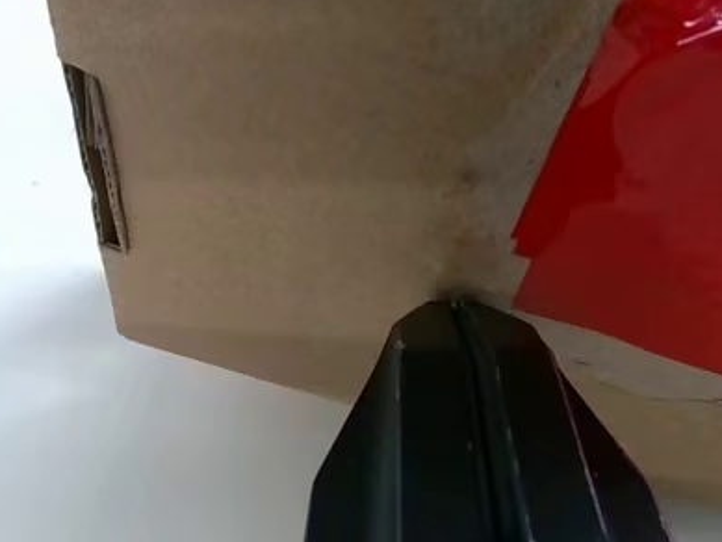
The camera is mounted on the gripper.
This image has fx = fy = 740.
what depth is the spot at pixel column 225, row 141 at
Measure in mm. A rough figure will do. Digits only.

86

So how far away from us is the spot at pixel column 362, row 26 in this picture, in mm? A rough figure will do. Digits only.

70

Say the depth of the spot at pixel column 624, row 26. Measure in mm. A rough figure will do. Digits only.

63

